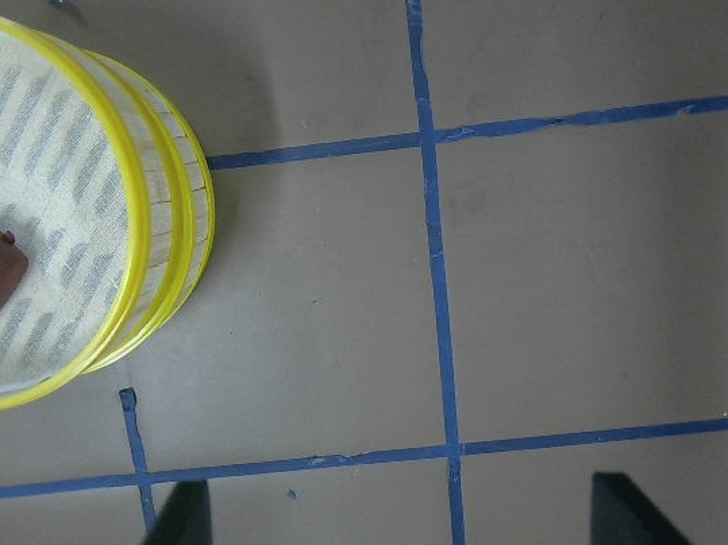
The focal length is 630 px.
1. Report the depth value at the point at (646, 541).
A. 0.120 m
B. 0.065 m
A
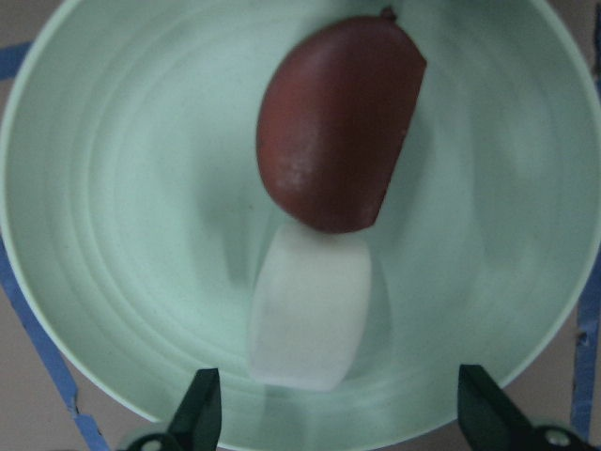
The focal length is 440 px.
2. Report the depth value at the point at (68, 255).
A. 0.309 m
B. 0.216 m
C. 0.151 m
C
